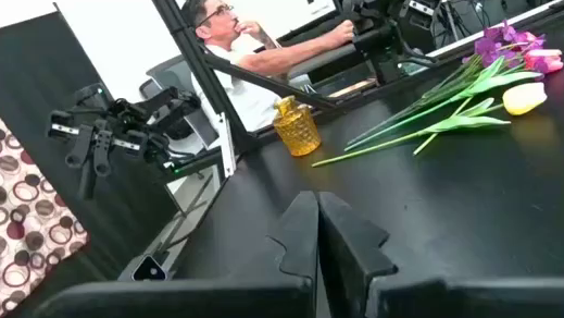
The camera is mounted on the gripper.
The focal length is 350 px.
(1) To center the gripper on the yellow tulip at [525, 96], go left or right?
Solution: right
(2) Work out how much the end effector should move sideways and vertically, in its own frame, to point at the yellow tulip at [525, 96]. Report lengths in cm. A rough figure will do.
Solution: 28 to the right, then 4 down
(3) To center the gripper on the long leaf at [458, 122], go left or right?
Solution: right
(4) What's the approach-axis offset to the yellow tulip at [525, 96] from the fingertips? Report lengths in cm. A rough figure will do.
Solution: 32
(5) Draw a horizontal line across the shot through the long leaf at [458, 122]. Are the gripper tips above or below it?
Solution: below
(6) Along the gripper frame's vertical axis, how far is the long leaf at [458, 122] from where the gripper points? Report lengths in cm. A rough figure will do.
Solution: 8 down
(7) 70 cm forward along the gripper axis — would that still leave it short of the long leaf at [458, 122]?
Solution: no
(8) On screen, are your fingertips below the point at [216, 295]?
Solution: no
